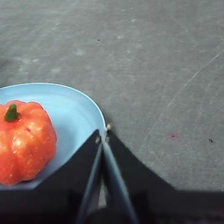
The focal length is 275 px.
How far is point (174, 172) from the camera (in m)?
0.255
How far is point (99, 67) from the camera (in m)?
0.425
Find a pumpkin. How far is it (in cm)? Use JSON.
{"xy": [12, 142], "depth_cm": 23.1}
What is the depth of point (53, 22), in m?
0.608
